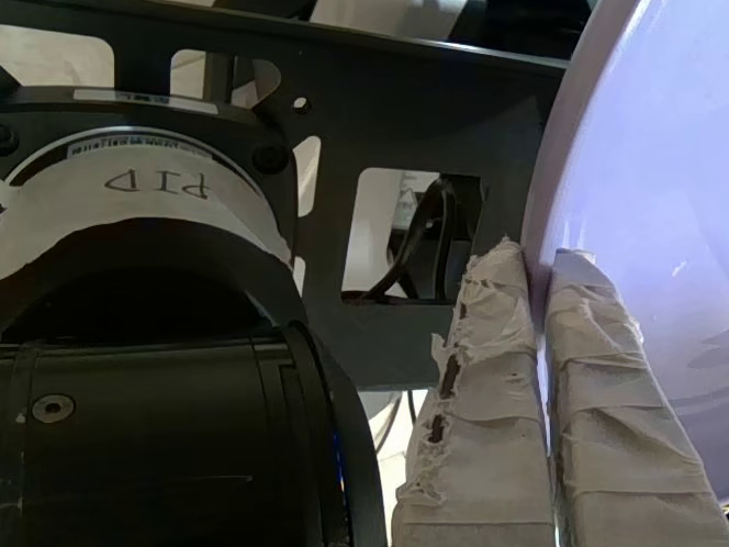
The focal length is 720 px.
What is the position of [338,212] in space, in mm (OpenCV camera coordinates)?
(-10, -25, 312)

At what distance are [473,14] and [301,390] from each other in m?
0.47

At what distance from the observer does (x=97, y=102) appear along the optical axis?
0.832 feet

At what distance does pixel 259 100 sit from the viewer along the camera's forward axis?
0.947ft

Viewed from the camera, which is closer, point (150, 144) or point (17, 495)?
point (17, 495)

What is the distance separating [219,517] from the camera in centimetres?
13.6

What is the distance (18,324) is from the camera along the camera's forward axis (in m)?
0.20

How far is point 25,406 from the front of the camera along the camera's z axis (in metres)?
0.14

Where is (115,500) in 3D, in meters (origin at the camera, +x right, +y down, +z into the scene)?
(-0.044, 0.041, 0.135)

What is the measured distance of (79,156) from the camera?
0.786 feet

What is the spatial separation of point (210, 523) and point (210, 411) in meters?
0.02

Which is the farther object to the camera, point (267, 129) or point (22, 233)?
point (267, 129)

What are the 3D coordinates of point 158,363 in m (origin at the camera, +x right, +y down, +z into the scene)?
(-0.042, 0.019, 0.156)

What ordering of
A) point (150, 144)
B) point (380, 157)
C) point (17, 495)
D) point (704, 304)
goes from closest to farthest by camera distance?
point (17, 495) < point (704, 304) < point (150, 144) < point (380, 157)

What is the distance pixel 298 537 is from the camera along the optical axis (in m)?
0.14

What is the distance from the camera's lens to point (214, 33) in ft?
0.88

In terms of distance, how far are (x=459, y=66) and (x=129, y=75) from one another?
0.403 feet

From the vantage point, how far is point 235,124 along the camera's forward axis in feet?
0.88

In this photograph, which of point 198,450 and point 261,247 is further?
point 261,247

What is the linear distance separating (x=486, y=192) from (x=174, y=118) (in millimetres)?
136

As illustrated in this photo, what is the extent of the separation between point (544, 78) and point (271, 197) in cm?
12.5

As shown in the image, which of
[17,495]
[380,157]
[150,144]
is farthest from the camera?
[380,157]
